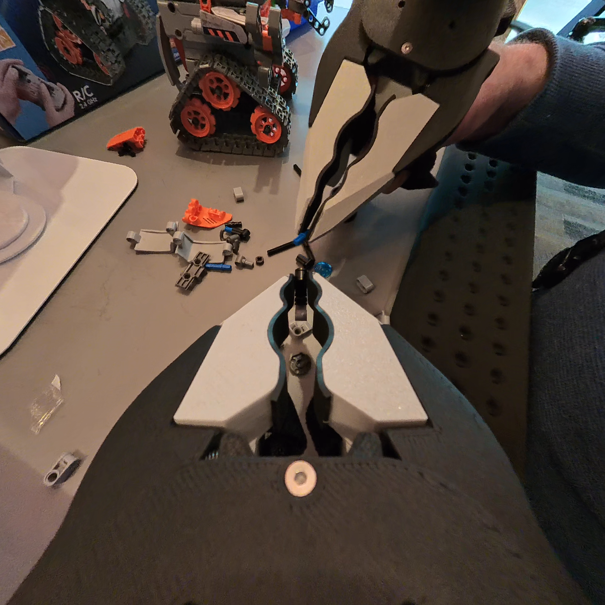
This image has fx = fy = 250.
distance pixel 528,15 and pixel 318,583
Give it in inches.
Around 179.4in
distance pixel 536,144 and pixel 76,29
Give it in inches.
Around 18.9in
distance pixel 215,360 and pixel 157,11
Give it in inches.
Around 19.5in
